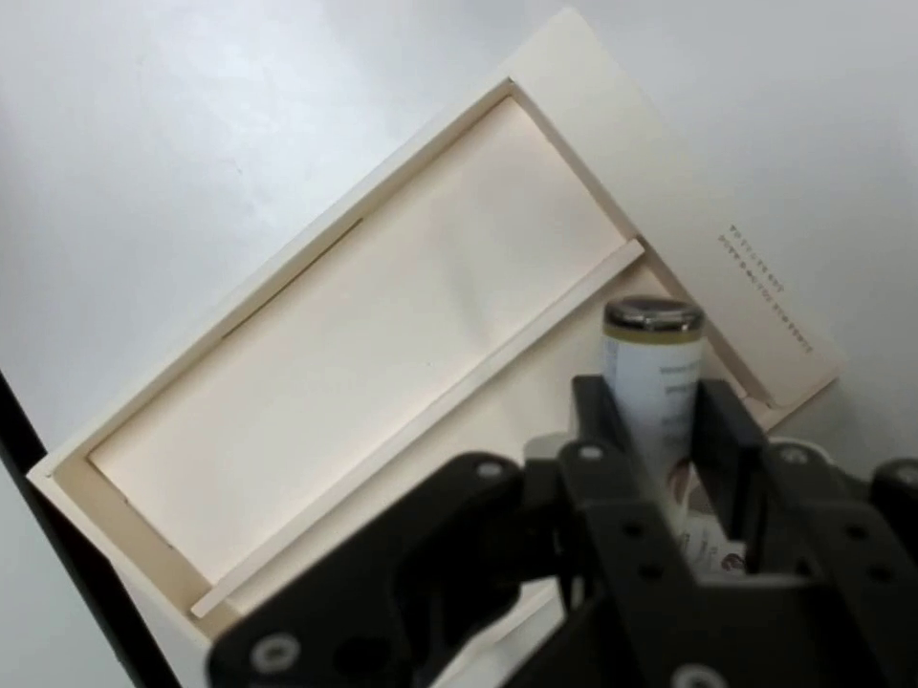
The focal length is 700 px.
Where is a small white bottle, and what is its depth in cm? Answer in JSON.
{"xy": [654, 360], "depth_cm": 15.8}
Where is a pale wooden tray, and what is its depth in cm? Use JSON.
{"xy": [360, 354], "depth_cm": 30.4}
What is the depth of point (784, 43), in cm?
29.8
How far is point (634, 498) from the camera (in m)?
0.11
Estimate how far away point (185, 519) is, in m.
0.31
